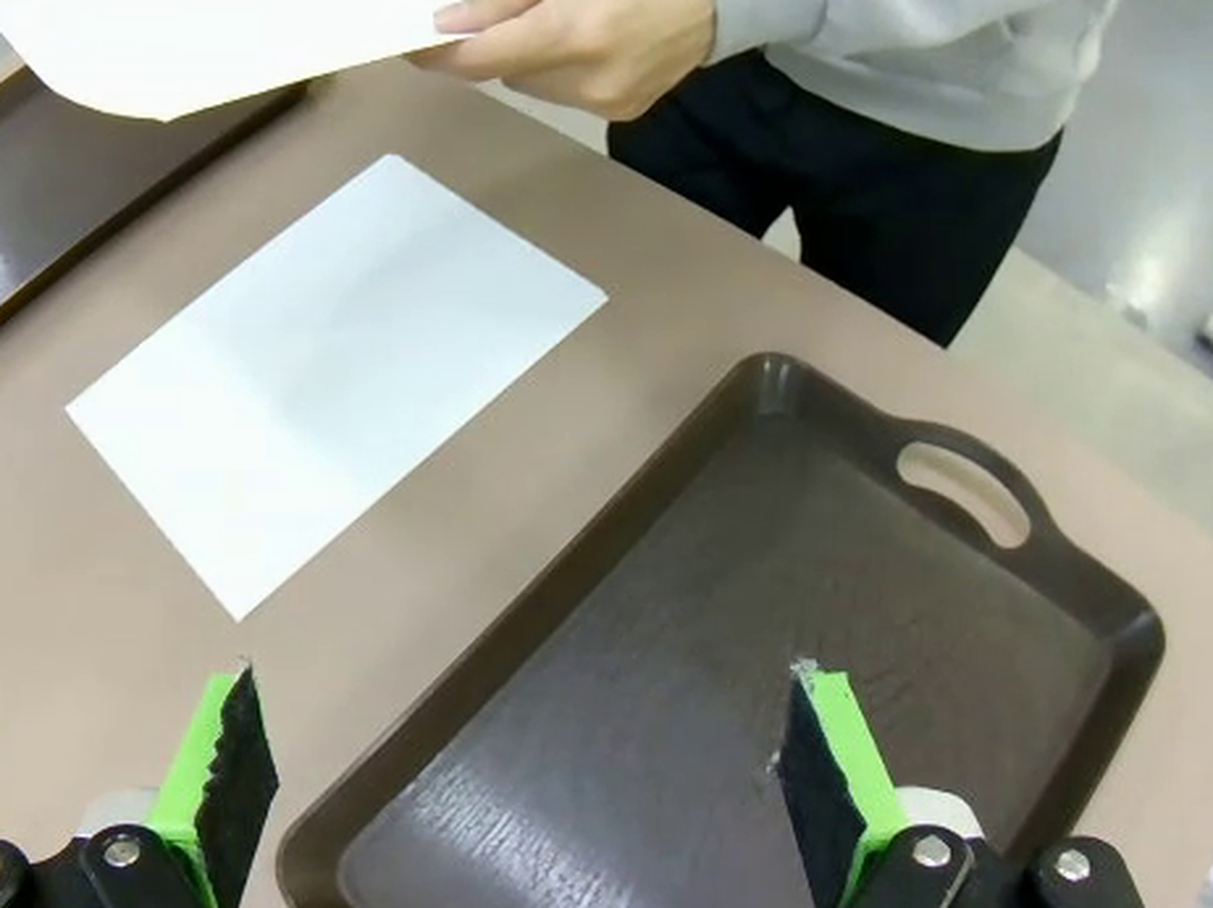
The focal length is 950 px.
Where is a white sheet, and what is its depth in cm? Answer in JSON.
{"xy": [263, 418], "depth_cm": 56.6}
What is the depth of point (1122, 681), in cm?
41.1
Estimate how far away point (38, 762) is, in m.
0.456
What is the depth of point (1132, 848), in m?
0.378
